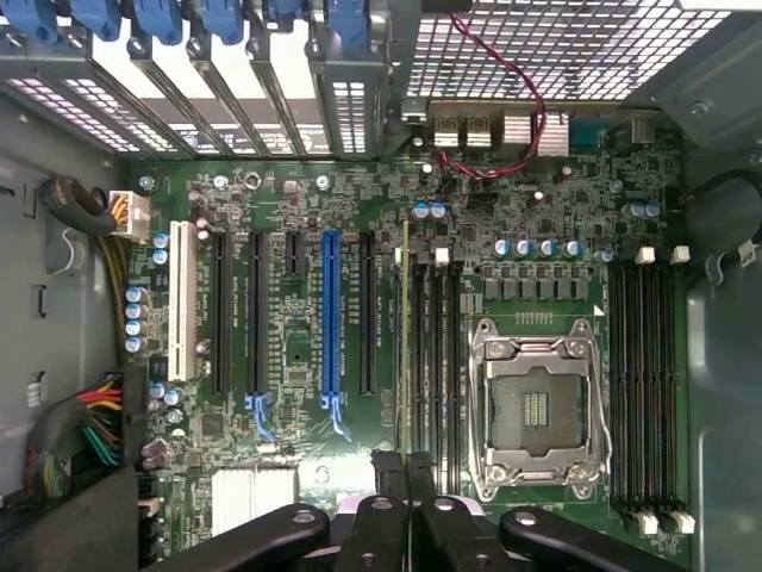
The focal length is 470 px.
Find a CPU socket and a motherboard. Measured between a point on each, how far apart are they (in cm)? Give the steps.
CPU socket: at (538, 431), depth ≈ 26.5 cm
Motherboard: at (335, 312), depth ≈ 25.9 cm
Gap in the image plane ≈ 13.3 cm
Depth gap = 26.5 − 25.9 = 0.6 cm
Distance = √(gap in the image plane² + depth gap²) = √(13.3² + 0.6²) = 13.3 cm
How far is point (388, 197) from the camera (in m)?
0.271
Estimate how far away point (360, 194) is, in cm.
27.0
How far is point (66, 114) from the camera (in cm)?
20.3
